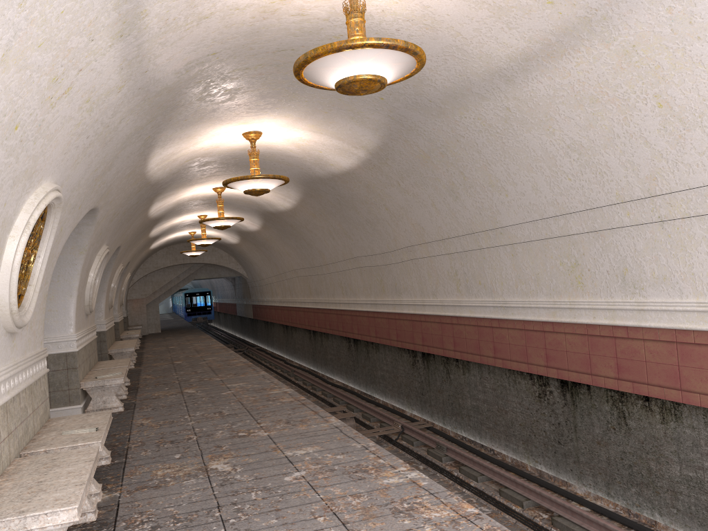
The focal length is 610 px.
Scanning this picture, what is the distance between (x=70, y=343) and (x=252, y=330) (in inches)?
842

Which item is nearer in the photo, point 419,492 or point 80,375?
point 419,492

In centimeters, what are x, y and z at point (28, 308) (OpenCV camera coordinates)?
(-272, 36, 511)

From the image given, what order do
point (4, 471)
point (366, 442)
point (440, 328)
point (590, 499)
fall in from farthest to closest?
point (440, 328)
point (590, 499)
point (366, 442)
point (4, 471)

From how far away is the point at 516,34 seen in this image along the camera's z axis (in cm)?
522

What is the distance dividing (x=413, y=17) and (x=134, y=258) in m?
16.9

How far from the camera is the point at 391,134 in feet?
27.0

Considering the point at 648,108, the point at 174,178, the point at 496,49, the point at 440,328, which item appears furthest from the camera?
the point at 174,178

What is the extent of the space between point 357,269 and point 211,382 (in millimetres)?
4091

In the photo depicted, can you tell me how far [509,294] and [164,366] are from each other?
949 centimetres

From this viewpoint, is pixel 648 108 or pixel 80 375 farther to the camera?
pixel 80 375

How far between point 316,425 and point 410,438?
314 cm

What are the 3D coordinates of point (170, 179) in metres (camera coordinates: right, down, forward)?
(-3.26, -1.53, 10.90)

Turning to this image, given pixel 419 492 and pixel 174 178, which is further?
pixel 174 178

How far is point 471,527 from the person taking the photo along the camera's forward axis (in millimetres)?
3954

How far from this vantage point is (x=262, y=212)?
54.0 feet

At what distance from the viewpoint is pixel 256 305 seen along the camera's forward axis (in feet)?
91.4

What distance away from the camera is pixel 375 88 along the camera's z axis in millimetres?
4621

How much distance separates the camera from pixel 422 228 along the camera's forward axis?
9898mm

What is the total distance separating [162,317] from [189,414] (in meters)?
46.1

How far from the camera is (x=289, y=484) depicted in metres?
5.14

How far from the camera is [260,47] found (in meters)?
5.88

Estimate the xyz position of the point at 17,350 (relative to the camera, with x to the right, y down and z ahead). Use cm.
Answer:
(-281, 71, 513)
